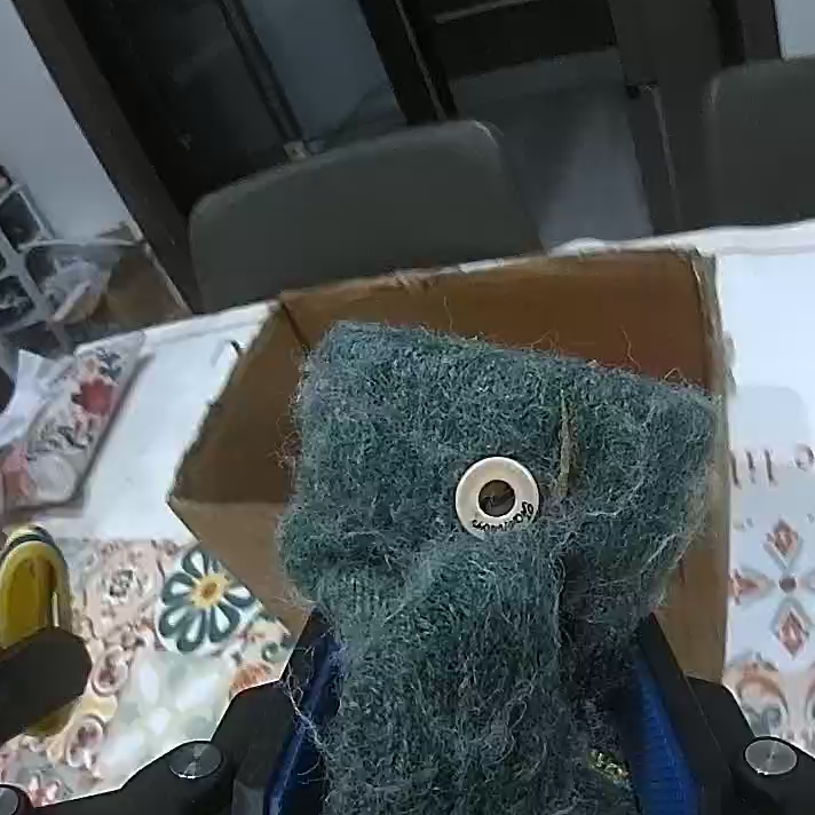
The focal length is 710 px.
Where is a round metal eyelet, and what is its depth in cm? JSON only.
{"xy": [496, 498], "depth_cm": 9.3}
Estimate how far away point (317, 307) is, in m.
0.379
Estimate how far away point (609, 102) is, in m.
2.639
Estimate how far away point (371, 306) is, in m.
0.372
